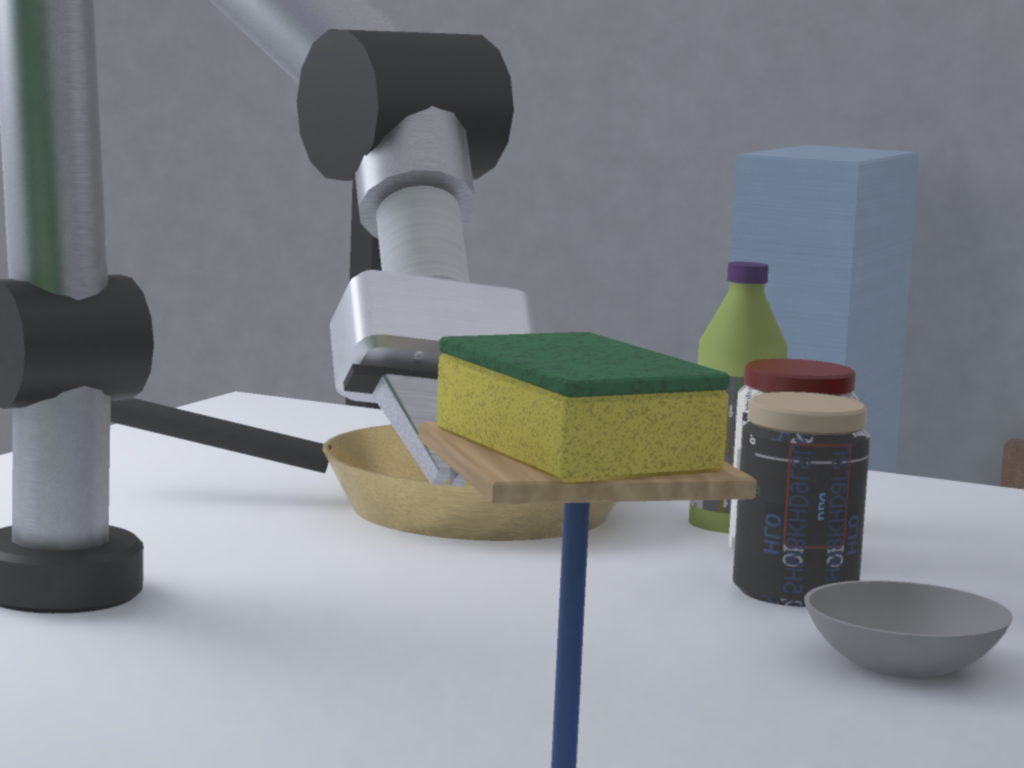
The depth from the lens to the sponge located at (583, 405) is 0.76 m.
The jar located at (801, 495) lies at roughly 1.39 m from the camera.
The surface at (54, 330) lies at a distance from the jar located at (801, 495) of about 0.48 m.
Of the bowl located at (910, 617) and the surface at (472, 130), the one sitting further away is the bowl located at (910, 617).
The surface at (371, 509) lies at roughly 1.58 m from the camera.
